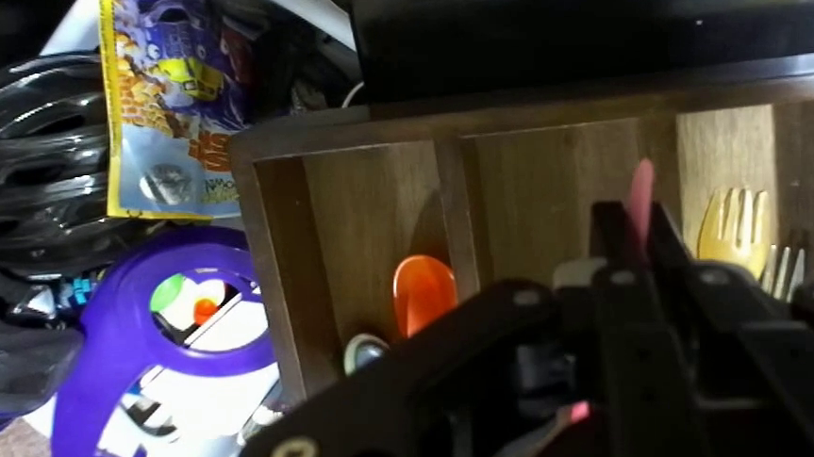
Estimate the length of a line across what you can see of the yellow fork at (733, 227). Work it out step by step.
True size ≈ 2.5 cm
Edges: (704, 220), (768, 237)
Apparent size = √((768 − 704)² + (237 − 220)²) = 66 px
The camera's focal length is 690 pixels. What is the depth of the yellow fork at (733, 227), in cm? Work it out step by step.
Distance from the camera = focal length × true size / apparent size = 690 × 2.5 / 66 = 26.1 cm
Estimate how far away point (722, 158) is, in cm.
26.2
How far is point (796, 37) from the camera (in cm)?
25.6
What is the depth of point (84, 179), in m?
0.629
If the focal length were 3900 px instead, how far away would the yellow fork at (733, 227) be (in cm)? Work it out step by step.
Distance from the camera = focal length × true size / apparent size = 3900 × 2.5 / 66 = 147.7 cm
